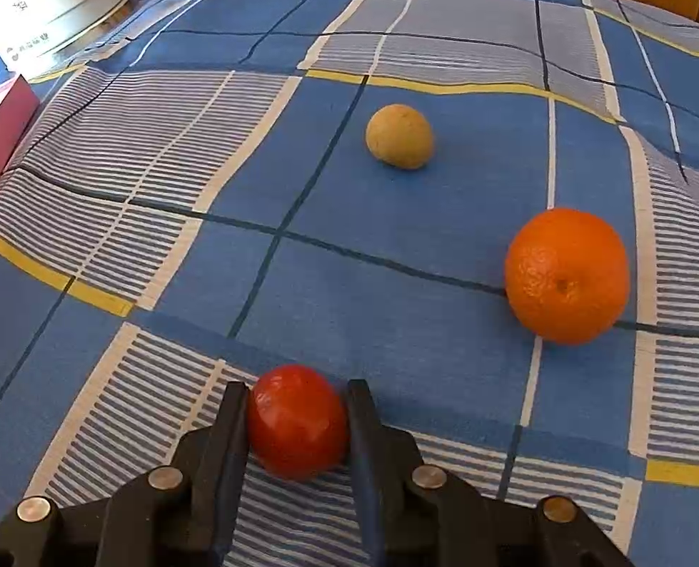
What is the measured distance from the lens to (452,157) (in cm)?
17.2

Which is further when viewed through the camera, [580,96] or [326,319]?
[580,96]

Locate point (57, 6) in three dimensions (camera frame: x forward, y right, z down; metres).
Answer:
(0.260, -0.244, -0.243)

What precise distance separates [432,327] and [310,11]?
0.813ft

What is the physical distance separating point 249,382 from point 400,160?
0.100m

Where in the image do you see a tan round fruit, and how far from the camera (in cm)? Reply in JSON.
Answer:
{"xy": [400, 135], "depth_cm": 16.1}

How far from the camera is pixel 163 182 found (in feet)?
0.586

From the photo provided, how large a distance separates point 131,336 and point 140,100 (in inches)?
6.23

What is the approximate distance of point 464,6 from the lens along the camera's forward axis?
0.821 feet

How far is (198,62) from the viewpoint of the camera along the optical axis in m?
0.236

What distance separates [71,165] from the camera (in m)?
0.193

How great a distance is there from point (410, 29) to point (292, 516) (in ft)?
0.846

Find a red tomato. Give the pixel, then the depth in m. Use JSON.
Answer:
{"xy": [296, 419], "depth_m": 0.103}

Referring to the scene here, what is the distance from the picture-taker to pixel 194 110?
207 millimetres

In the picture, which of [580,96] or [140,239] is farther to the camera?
[580,96]

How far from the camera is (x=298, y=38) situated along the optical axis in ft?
0.786

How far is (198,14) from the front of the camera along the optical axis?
0.281m

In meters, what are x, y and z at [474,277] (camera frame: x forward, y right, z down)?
(0.141, 0.041, -0.002)
